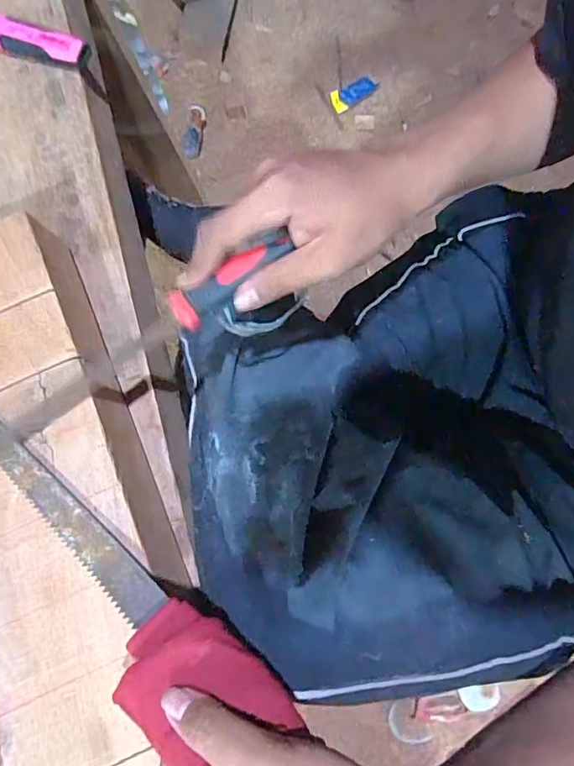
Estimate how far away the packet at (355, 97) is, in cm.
125.9
